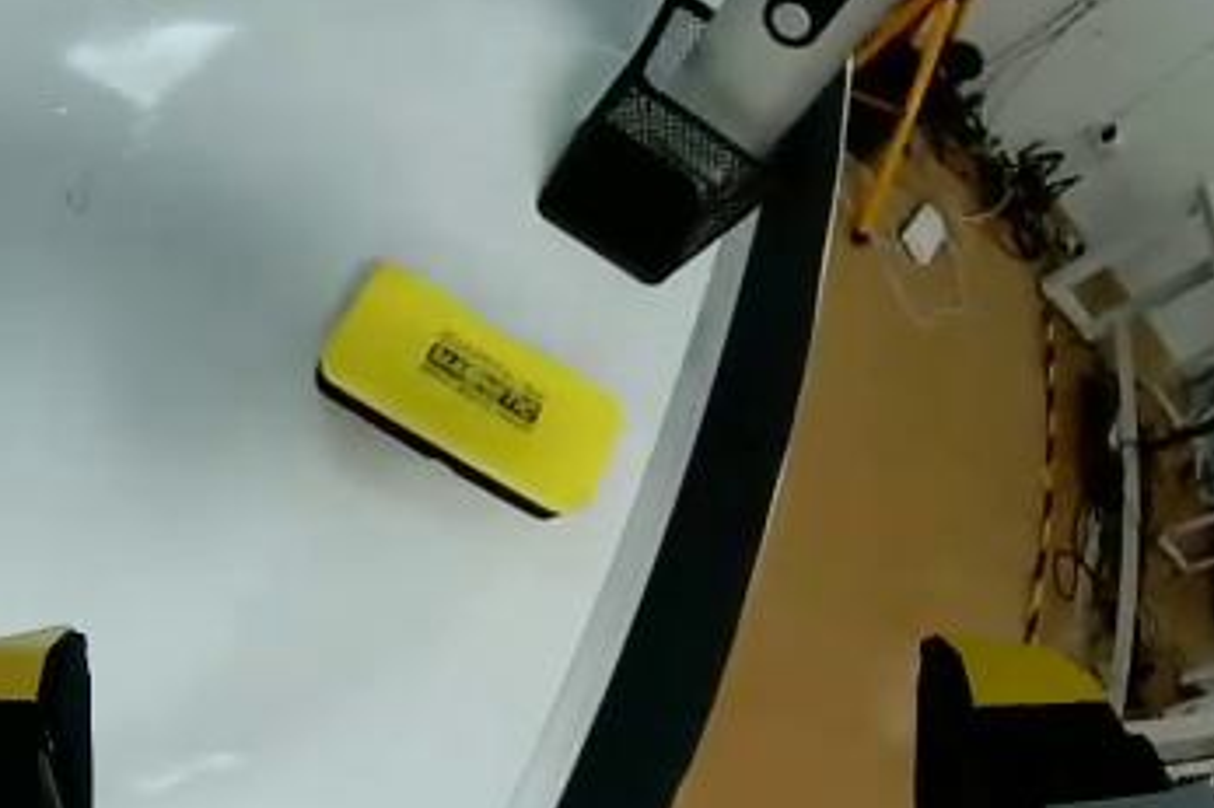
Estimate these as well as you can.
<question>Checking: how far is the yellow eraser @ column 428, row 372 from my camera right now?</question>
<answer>26 centimeters.</answer>
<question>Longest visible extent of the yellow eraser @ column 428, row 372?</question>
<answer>11 centimeters.</answer>
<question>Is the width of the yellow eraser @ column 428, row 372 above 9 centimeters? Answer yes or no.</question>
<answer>No.</answer>
